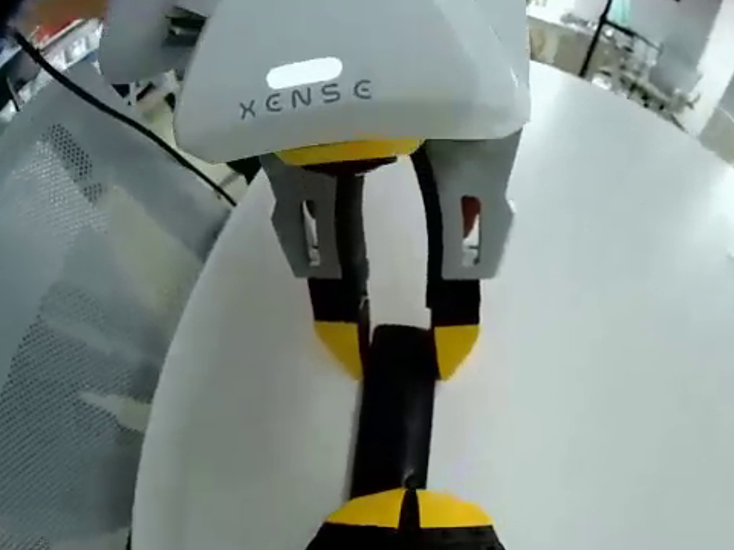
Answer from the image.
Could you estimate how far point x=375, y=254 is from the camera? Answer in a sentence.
Along the camera's viewing axis, point x=375, y=254 is 0.230 m out.
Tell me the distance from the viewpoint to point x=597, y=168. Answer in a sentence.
Along the camera's viewing axis, point x=597, y=168 is 0.292 m out.
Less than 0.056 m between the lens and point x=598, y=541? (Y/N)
N
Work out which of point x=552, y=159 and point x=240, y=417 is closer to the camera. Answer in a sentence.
Between point x=552, y=159 and point x=240, y=417, the lens is nearest to point x=240, y=417.
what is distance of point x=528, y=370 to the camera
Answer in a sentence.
From where the picture was taken, point x=528, y=370 is about 0.175 m away.
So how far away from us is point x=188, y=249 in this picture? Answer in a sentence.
In this image, the depth of point x=188, y=249 is roughly 0.246 m.
